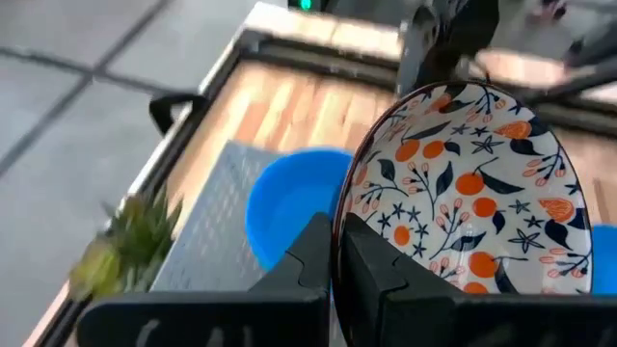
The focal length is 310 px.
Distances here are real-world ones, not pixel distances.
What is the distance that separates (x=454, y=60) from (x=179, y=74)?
166.9 centimetres

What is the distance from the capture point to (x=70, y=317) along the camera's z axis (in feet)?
1.154

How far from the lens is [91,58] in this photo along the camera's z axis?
1.837 m

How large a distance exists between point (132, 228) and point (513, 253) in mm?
319

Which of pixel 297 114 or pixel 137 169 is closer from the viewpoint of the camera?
pixel 297 114

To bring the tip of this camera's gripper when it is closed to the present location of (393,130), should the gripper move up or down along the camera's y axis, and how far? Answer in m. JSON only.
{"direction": "up", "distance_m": 0.039}

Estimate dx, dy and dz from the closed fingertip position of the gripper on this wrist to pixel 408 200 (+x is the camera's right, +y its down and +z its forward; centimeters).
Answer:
(3.6, -0.7, 3.8)

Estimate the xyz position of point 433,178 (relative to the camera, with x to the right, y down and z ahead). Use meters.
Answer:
(0.059, 0.001, 0.150)

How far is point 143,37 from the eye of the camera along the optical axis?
1948 mm

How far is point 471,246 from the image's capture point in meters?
0.152

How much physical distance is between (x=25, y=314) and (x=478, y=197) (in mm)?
1564

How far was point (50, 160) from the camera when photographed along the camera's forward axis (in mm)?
1466

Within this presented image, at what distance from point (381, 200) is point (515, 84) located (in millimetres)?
585

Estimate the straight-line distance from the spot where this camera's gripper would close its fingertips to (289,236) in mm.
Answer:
171

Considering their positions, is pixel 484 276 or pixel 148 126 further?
pixel 148 126

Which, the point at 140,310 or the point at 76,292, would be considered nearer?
the point at 140,310

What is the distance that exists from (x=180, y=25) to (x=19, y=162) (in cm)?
119.4

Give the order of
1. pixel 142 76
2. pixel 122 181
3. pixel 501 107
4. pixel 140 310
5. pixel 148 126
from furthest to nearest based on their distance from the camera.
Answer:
1. pixel 142 76
2. pixel 148 126
3. pixel 122 181
4. pixel 501 107
5. pixel 140 310

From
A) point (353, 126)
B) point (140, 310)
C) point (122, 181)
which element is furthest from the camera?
point (122, 181)

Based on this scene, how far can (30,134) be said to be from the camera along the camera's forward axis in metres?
1.541

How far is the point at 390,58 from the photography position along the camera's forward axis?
23.58 inches

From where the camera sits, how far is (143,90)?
171.0 centimetres

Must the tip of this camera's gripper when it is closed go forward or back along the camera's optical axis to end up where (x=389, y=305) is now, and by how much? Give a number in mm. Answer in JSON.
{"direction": "back", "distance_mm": 53}

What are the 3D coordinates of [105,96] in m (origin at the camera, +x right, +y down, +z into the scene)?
(-1.114, -0.431, 1.679)

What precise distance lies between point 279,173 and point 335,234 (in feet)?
0.587

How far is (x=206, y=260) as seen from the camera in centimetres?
27.4

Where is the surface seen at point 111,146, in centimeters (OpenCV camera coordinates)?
(-97.4, -14.8, 151.3)
